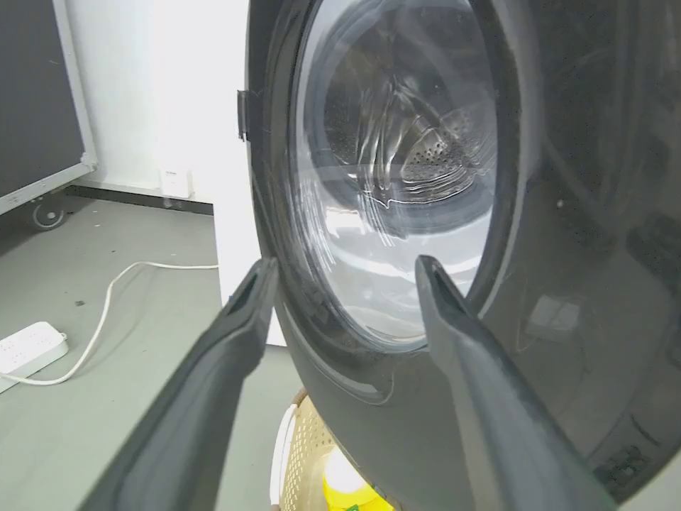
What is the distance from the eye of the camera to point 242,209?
0.54 meters

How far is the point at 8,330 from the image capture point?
718mm

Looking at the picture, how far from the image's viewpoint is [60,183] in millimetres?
980

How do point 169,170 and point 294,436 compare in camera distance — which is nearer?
point 294,436

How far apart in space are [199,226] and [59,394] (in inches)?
24.25

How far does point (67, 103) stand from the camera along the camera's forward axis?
94.4 centimetres

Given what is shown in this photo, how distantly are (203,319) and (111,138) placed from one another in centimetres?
73.0

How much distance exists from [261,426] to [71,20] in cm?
114.4

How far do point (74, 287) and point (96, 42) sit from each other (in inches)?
26.30

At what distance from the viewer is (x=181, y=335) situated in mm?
742

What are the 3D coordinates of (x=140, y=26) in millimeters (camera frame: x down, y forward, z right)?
(-607, 899, -531)

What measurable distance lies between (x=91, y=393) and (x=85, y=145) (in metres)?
0.78

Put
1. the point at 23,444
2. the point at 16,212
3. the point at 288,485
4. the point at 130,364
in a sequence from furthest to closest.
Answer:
the point at 16,212, the point at 130,364, the point at 23,444, the point at 288,485

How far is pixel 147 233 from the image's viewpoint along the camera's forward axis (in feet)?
3.52

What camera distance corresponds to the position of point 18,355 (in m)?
0.64

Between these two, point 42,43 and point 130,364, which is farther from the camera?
point 42,43

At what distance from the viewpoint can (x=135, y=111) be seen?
1.03 meters

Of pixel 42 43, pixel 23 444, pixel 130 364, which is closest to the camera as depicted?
pixel 23 444

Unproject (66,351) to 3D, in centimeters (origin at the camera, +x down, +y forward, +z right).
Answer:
(18.8, 68.6, -53.6)

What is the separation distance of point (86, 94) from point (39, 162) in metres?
0.26

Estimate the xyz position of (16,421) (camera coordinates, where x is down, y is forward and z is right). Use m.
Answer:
(0.271, 0.564, -0.529)

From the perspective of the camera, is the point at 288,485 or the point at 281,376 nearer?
the point at 288,485

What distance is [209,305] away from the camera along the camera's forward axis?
32.43 inches
